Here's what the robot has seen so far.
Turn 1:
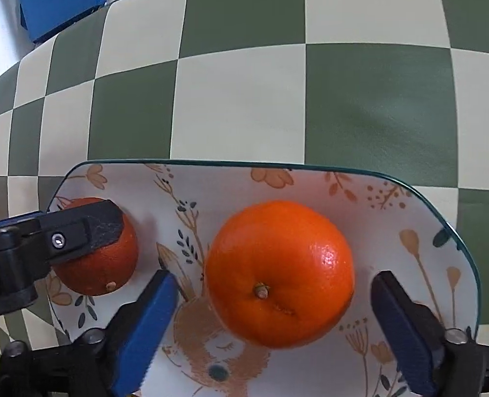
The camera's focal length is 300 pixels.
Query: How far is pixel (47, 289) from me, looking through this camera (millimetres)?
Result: 192 mm.
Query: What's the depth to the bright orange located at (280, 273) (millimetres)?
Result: 100 mm.
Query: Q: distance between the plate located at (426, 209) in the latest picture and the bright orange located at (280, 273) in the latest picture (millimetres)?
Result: 63 mm.
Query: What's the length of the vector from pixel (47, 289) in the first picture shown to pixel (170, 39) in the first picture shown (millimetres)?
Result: 205 mm.
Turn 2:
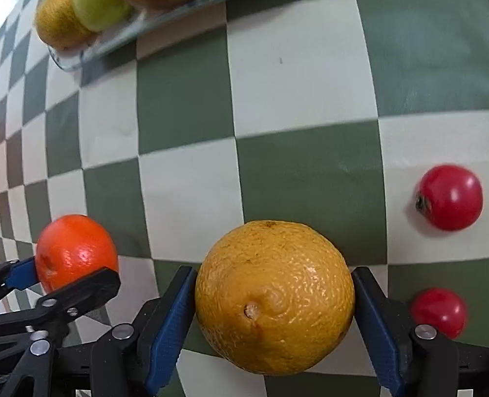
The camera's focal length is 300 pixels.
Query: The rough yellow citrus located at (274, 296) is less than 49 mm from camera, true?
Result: No.
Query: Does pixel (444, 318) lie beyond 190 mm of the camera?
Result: No.
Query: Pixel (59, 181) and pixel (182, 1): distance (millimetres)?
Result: 216 mm.
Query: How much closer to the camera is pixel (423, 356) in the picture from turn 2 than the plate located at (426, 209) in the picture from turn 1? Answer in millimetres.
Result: 45 mm.
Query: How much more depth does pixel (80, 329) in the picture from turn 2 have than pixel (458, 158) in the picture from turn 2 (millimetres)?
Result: 169 mm.
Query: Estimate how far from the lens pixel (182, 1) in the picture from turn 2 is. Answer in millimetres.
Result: 148 mm.
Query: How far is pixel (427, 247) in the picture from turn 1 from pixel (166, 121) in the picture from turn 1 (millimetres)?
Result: 159 mm.
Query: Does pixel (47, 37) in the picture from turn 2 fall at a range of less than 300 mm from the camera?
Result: Yes.
